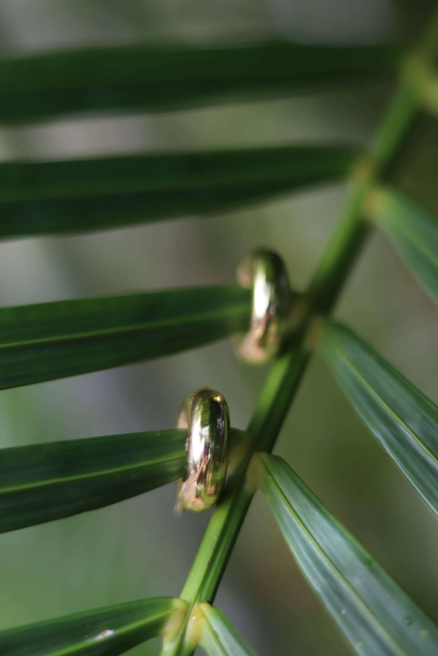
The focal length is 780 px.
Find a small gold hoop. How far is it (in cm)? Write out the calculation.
Location: (204, 449)
Edge pixels: (199, 511), (207, 387)
Size in pixels = sqrt((207 - 199)**2 + (511 - 387)**2) = 124 px
Real size ~ 1.5 cm
Distance = focal length * real size / size in pixels = 780 * 1.5 / 124 = 9.4 cm
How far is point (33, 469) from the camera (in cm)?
8.7
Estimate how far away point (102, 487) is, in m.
0.090
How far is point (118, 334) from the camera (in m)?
0.100
